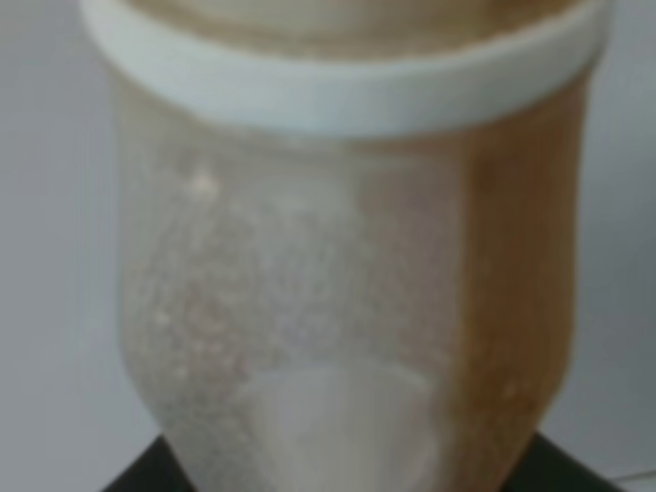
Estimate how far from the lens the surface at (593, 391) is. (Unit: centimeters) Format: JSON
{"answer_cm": 24.2}
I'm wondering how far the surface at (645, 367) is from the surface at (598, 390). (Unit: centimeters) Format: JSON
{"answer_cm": 2.0}
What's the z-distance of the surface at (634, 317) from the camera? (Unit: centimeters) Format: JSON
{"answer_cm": 23.8}
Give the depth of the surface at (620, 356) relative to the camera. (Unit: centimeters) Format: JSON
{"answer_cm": 24.1}
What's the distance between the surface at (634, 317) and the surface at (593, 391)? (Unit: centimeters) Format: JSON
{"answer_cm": 3.2}
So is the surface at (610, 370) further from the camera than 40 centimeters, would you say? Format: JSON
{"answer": false}
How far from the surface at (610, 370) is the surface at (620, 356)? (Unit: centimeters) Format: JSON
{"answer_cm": 0.7}
